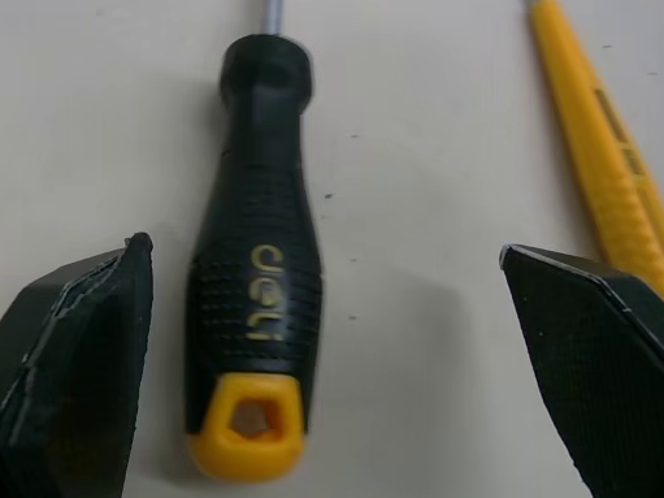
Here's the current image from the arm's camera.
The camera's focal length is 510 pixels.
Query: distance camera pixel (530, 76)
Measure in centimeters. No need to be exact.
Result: 14 cm.
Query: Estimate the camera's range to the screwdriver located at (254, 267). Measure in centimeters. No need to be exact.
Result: 9 cm.
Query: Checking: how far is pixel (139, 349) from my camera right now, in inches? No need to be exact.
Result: 3 in.
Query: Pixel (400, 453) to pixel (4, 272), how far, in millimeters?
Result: 83 mm.
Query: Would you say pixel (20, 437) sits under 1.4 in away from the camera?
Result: No.
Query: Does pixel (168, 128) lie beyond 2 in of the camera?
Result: Yes.
